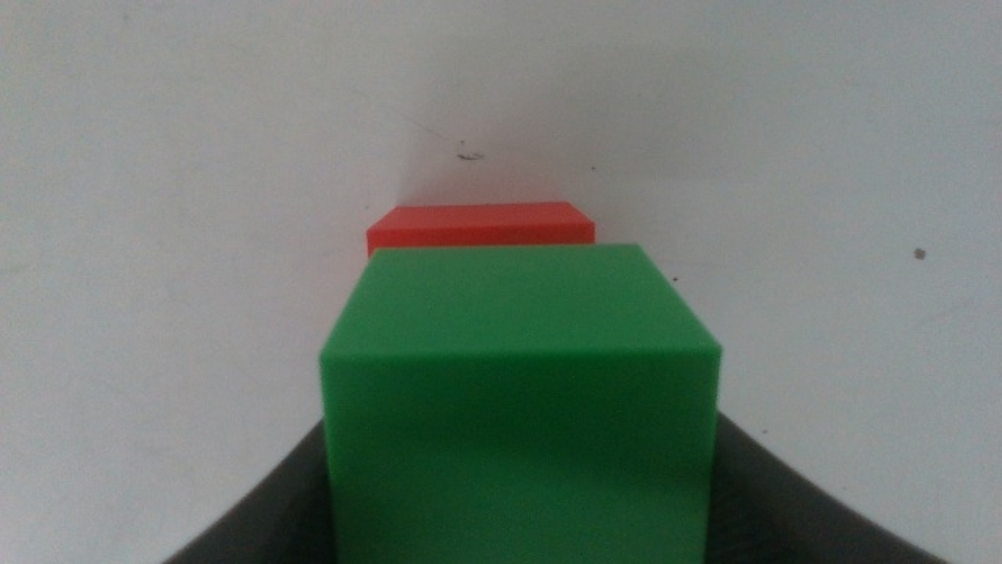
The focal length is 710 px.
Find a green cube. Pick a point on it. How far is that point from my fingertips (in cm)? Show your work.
Where the fingertips would meet: at (531, 455), depth ≈ 11.9 cm
Green cube: at (520, 359), depth ≈ 9.8 cm
Forward = object depth - fingertip depth = 9.8 - 11.9 = -2.1 cm
Right of the fingertips ≈ -0.2 cm
Down from the fingertips ≈ -1.8 cm
Distance = √(forward² + right² + down²) = √((-2.1)² + (-0.2)² + (-1.8)²) = 2.8 cm
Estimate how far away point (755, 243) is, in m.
0.202
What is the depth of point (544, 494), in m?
0.103
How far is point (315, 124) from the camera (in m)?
0.191
